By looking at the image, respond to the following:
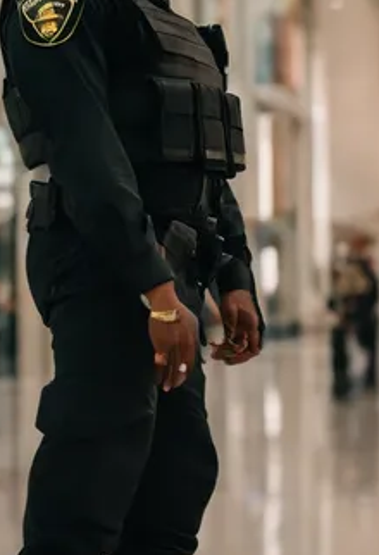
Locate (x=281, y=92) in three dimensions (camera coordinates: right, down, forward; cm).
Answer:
(154, -309, 3234)

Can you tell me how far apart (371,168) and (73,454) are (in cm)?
3109

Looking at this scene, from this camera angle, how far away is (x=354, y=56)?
104 feet

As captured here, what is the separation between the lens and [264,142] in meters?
31.8

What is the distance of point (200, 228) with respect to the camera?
340 centimetres

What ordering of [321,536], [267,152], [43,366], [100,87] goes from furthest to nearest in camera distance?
1. [267,152]
2. [43,366]
3. [321,536]
4. [100,87]

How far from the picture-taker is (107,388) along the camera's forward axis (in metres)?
3.22

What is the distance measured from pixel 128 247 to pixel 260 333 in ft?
1.91

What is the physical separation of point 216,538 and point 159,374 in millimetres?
3338

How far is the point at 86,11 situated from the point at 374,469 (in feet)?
19.6

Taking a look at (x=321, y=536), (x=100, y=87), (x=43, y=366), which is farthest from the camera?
(x=43, y=366)

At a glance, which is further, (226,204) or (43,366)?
(43,366)

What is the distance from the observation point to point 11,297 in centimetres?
1930

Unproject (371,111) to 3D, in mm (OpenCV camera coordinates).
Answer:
(3225, -2949, 34363)

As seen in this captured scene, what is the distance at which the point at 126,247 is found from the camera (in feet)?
10.1

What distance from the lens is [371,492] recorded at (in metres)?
7.85

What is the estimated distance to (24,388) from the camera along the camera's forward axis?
1710cm

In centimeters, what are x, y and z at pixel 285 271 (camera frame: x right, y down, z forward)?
(161, -10, 3265)

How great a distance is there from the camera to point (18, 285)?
63.2ft

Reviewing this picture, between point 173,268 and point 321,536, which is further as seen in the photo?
point 321,536

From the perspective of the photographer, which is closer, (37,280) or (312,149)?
(37,280)

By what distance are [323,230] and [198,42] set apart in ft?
101

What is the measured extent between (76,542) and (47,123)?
69 cm
